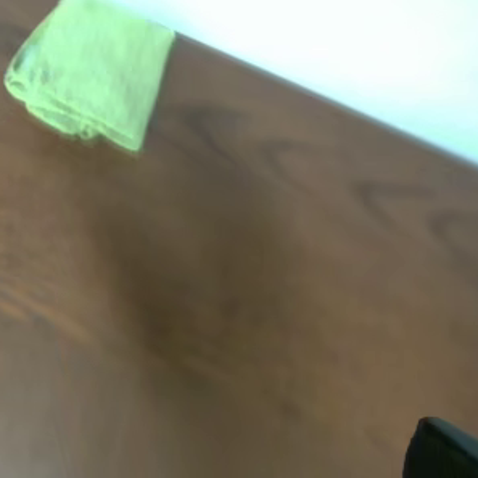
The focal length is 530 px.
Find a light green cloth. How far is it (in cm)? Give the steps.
Pixel: (87, 65)
Edge pixels: (26, 41), (155, 98)
Size in pixels = sqrt((155 - 26)^2 + (98 - 41)^2) = 141 px
Physical size: about 13.4 cm
Depth = focal length * physical size / size in pixels = 530 * 13.4 / 141 = 50.4 cm
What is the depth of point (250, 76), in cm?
57.4
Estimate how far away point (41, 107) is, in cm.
46.2
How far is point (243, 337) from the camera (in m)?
0.461
